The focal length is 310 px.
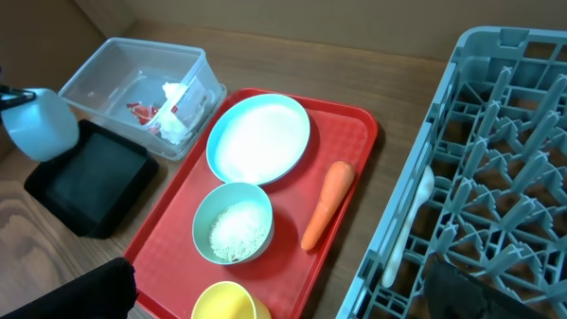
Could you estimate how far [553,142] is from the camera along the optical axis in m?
0.370

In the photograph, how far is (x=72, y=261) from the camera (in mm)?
524

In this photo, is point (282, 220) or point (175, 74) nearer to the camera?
point (282, 220)

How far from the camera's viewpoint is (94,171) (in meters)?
0.622

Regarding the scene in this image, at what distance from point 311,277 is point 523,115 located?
13.73 inches

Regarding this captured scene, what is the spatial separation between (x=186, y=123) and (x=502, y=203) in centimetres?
48.6

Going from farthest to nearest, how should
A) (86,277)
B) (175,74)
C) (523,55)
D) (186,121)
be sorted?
(175,74)
(186,121)
(523,55)
(86,277)

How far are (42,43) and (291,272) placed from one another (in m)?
0.852

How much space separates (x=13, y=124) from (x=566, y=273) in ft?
2.287

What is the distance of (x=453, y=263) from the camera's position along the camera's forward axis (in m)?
0.350

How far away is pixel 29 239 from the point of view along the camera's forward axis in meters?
0.583

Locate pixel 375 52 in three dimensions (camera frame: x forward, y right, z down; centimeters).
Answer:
(56.2, 16.7, -19.5)

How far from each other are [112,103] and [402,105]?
64.3 centimetres

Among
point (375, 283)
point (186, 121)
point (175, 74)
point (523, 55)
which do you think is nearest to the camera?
point (375, 283)

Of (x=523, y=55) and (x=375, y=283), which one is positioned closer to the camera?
(x=375, y=283)

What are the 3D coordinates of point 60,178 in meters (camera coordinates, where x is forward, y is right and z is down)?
(0.644, -0.478, 0.041)

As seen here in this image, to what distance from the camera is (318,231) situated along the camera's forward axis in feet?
1.321

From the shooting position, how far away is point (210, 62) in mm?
697

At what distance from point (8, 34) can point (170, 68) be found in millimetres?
423

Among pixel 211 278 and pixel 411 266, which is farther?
pixel 211 278

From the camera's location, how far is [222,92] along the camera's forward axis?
61.5 cm

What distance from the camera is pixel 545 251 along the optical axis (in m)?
0.323

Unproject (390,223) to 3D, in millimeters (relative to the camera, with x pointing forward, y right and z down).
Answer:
(312, 108, 65)
